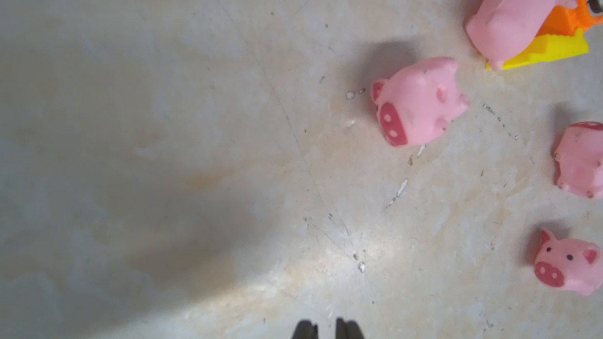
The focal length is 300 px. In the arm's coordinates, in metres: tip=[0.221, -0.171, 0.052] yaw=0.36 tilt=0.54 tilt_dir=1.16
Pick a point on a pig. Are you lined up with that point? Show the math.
Pig: at (420, 100)
Where the gripper would land: (280, 268)
Error right in the picture ≈ 0.049 m
Error up in the picture ≈ 0.067 m
Picture right, in the arm's axes = (cos(yaw), sin(yaw)) = (cos(0.36), sin(0.36)) = (0.936, 0.352)
Picture up, in the arm's axes = (-sin(yaw), cos(yaw)) = (-0.352, 0.936)
Move = error right · picture right + error up · picture up = 0.049 · (0.936, 0.352) + 0.067 · (-0.352, 0.936) = (0.022, 0.080) m
Target = tip + move = (0.221, -0.171) + (0.022, 0.080) = (0.243, -0.091) m
Length of the move = √(0.022² + 0.080²) = 0.083 m
Lined up (within 0.02 m)? 0.083 ≥ 0.02, so no
